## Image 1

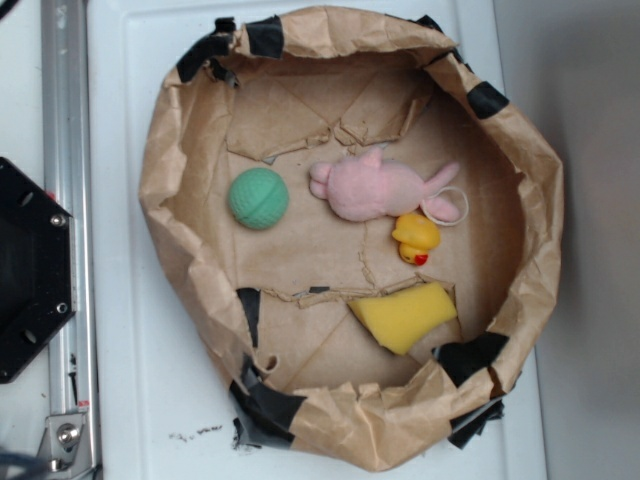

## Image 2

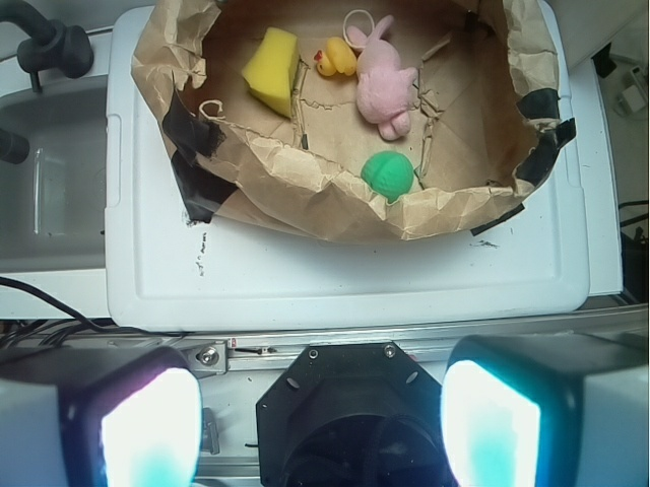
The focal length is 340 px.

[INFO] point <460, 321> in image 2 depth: 27.8 centimetres
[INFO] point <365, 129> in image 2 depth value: 28.2 centimetres
